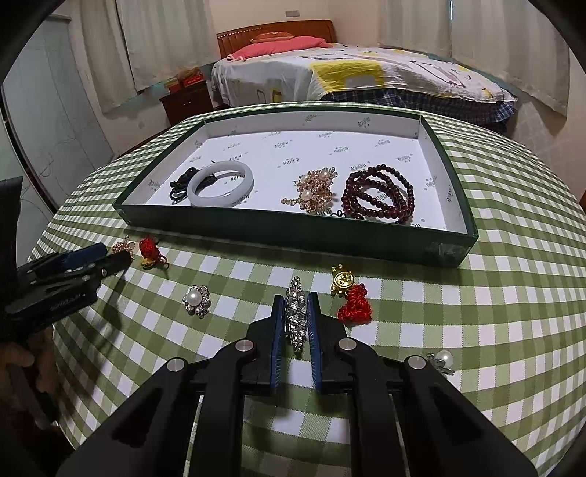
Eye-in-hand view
Give the 3D distance separating the spot at (342, 370) and the spot at (291, 383). Answer in a sentence.
My estimate is 2.0 inches.
Give the 3D distance separating the spot at (303, 301) and the spot at (162, 405). Answer in a sentence.
My estimate is 3.8 inches.
Give the 3D distance separating the spot at (294, 332) and the spot at (313, 168). Answer in a sentence.
My estimate is 6.5 inches.
From the camera's point of view, which is nearer: the spot at (342, 370) or the spot at (162, 405)? Answer in a sentence.
The spot at (162, 405) is closest.
